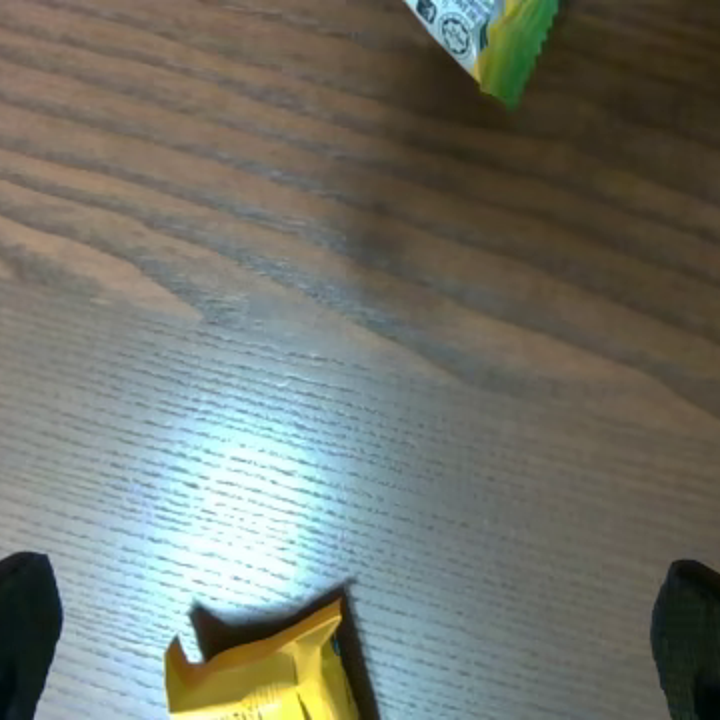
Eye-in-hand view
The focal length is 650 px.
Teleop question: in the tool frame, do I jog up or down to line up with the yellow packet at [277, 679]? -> It's down.
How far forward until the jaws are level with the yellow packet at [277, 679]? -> Looks like 2.2 in.
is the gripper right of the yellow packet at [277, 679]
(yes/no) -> yes
